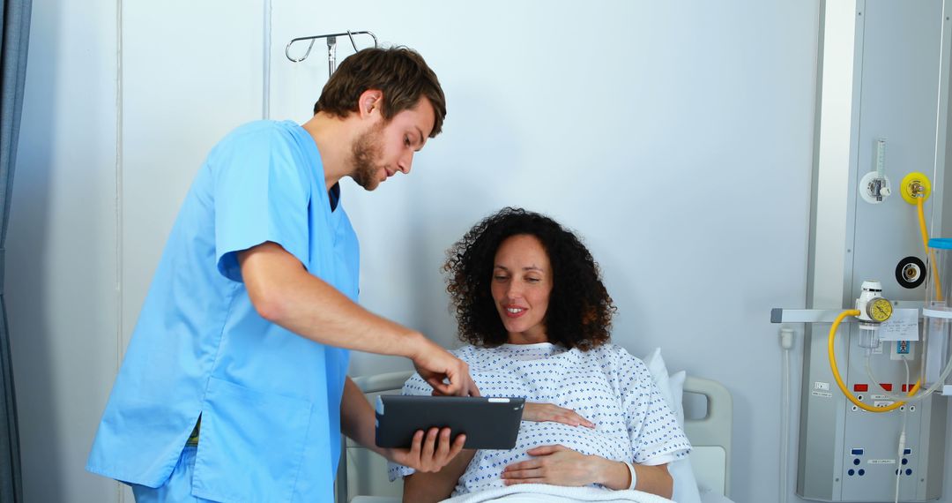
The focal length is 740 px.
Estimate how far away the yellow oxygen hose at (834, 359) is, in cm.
190.0
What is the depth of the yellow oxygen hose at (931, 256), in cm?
192.0
